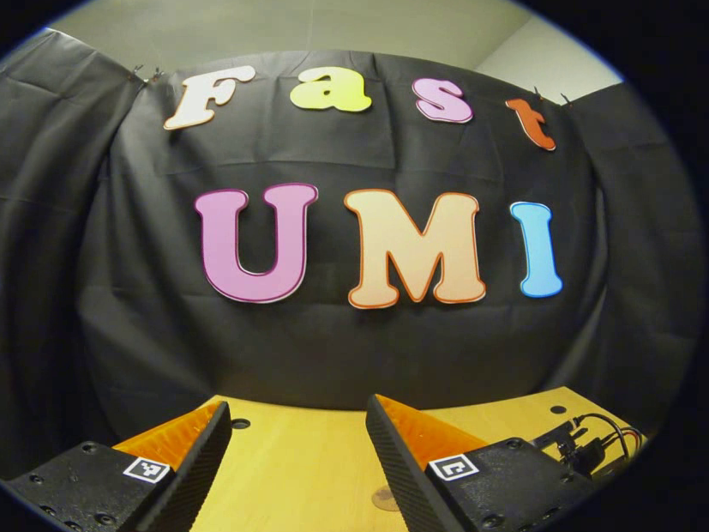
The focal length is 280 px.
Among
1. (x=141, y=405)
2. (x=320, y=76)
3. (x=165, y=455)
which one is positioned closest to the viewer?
(x=165, y=455)

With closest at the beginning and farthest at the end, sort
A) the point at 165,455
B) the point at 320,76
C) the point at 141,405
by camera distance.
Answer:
the point at 165,455
the point at 141,405
the point at 320,76

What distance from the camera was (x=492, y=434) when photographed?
0.44m

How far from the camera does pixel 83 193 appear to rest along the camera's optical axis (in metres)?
0.44

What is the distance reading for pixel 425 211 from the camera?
0.62m

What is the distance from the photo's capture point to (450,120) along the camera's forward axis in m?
0.65

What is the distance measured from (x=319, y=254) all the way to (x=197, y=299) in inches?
12.02

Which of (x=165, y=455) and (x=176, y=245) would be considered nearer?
(x=165, y=455)

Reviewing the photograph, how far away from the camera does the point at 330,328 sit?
598 mm

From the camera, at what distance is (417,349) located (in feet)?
2.02

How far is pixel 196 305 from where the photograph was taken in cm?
54.8

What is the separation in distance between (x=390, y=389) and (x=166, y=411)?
23.77 inches

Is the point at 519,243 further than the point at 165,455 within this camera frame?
Yes

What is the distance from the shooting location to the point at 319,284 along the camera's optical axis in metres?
0.59

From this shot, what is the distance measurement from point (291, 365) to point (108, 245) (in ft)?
1.91

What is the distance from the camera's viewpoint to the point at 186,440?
70mm

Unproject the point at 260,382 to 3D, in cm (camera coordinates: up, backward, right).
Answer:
(-32.4, -58.5, -22.1)

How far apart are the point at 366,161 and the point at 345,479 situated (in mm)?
741

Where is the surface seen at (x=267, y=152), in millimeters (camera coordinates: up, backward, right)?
(314, -583, -193)

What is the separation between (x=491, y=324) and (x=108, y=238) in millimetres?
998

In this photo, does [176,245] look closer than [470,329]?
Yes

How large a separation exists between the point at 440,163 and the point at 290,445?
808mm

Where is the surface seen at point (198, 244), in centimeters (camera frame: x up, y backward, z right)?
(6.0, -55.4, -35.3)
